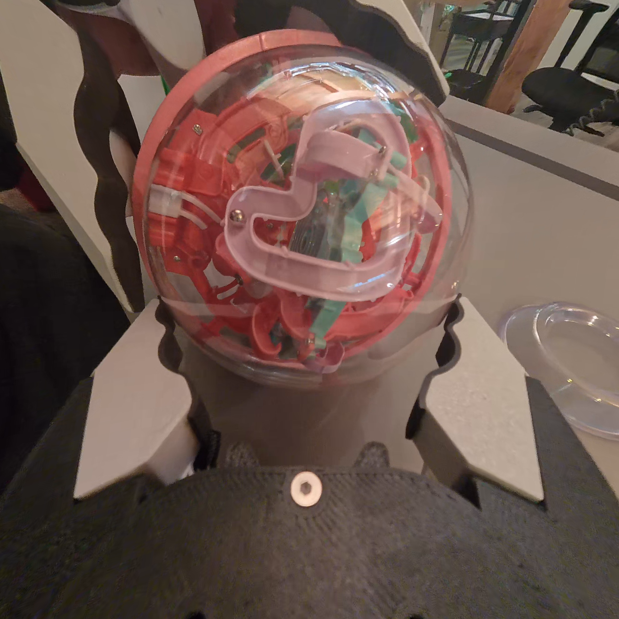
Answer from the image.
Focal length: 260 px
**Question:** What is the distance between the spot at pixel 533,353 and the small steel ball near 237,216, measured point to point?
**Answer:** 22.6 cm.

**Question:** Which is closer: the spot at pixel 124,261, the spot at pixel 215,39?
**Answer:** The spot at pixel 124,261.

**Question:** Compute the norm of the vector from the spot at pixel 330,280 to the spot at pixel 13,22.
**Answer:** 12.3 cm.

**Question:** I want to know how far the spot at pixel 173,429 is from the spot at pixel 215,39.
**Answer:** 17.0 cm.

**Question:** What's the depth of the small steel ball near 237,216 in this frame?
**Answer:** 8.5 cm.

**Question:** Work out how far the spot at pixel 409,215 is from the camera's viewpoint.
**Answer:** 8.6 cm.

